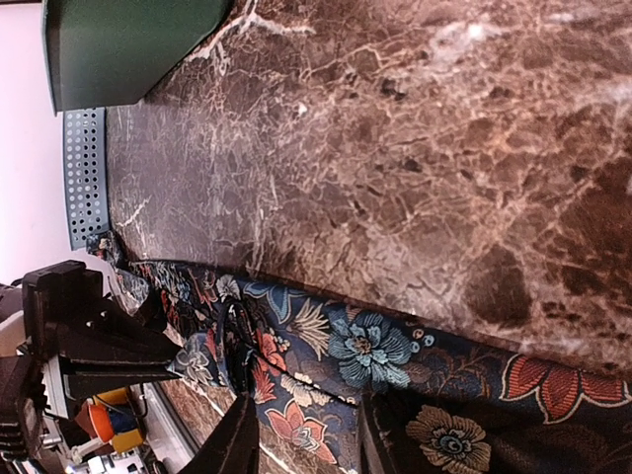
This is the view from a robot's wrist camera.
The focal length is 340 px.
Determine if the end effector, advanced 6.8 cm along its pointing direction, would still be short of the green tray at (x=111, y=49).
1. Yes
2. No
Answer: 1
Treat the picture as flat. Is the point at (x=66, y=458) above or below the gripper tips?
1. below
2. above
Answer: 1
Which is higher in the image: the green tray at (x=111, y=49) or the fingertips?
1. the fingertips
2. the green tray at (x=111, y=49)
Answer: 2
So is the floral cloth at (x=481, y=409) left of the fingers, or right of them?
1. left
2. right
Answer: 2
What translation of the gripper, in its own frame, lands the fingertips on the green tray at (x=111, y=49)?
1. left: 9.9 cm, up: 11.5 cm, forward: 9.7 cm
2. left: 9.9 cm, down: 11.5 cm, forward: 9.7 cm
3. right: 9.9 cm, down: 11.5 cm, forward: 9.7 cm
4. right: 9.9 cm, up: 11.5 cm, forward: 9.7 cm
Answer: 1
